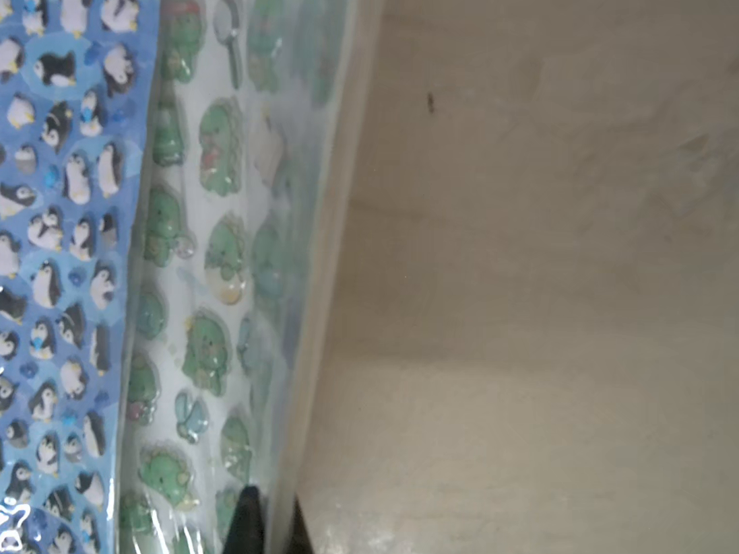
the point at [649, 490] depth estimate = 15 centimetres
